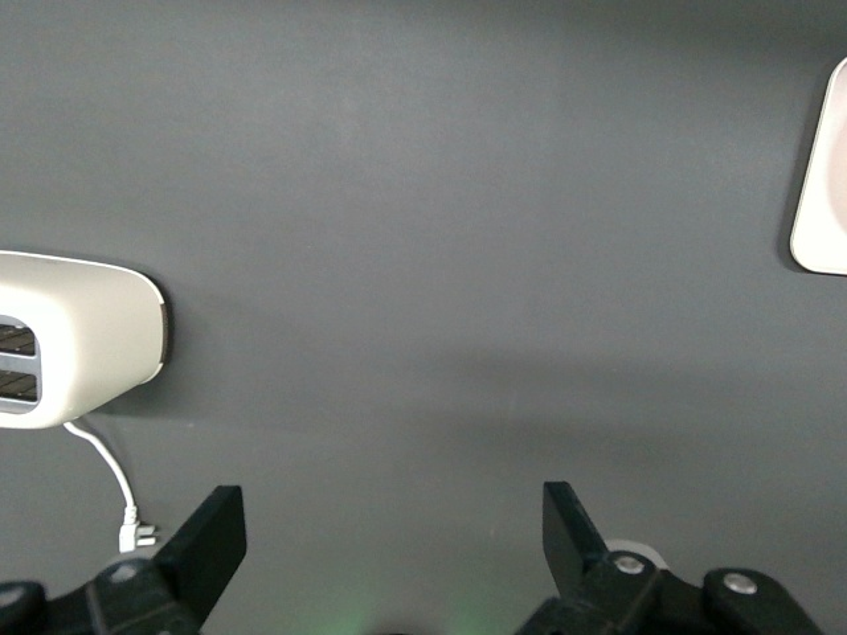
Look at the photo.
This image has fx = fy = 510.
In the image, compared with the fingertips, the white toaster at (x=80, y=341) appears higher.
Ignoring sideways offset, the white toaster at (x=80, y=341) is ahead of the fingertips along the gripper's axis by 28 cm.
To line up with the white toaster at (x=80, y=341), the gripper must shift left.
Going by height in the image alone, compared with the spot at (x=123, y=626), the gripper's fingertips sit higher.
